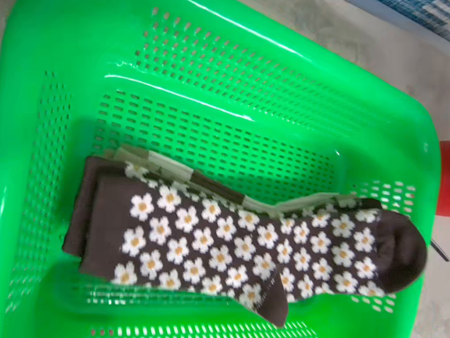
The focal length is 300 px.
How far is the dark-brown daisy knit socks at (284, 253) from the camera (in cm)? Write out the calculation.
True size ≈ 30.1 cm
Endpoints: (74, 210), (414, 281)
Apparent size = √((414 - 74)² + (281 - 210)²) = 347 px
Depth = focal length × true size / apparent size = 300 × 30.1 / 347 = 26.0 cm
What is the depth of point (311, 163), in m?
0.339
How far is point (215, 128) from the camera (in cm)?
28.2
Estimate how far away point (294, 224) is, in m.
0.282
